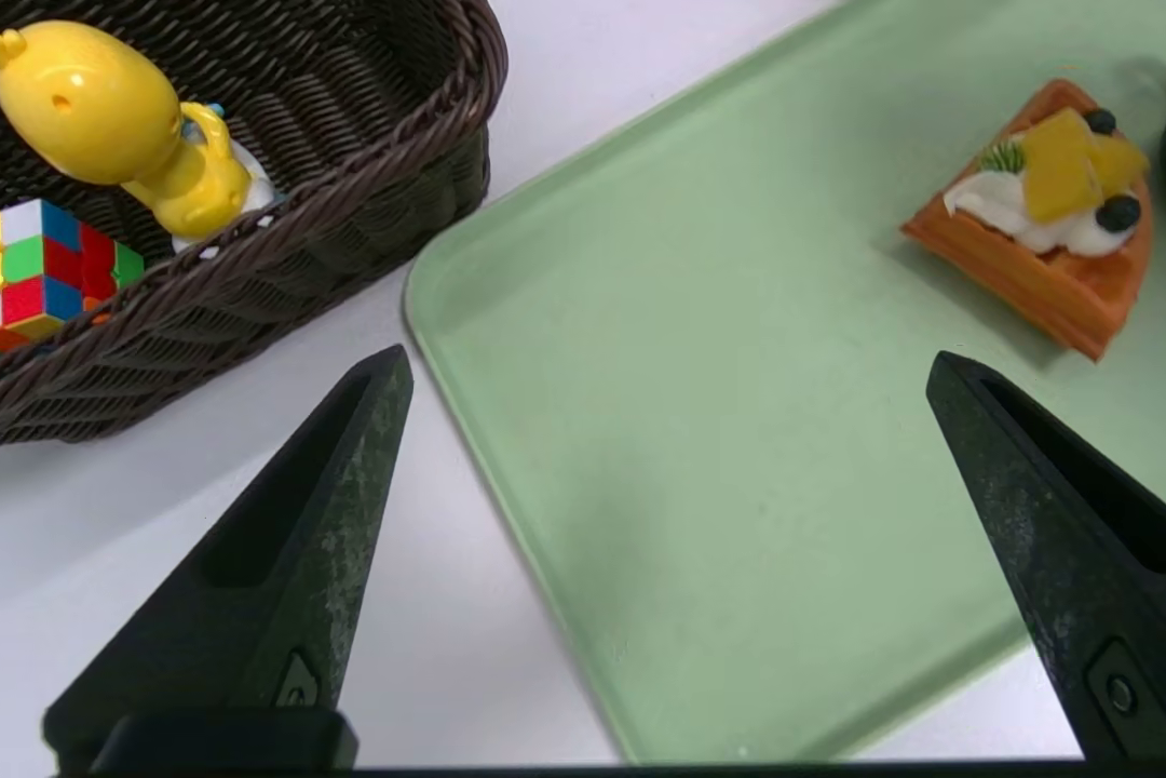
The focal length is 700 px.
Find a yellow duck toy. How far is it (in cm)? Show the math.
Position in the image: (90, 104)
Endpoints: (68, 175), (155, 66)
Size in pixels = sqrt((155 - 68)**2 + (175 - 66)**2) = 139 px
Actual size ~ 5.0 cm
Distance from the camera = focal length * actual size / size in pixels = 700 * 5.0 / 139 = 25.2 cm
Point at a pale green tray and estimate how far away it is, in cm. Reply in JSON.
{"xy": [686, 317], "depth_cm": 30.6}
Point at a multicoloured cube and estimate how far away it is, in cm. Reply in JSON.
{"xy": [28, 268], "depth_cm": 27.8}
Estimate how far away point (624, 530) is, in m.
0.28
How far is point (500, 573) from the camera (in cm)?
28.7
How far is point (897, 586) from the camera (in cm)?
25.8
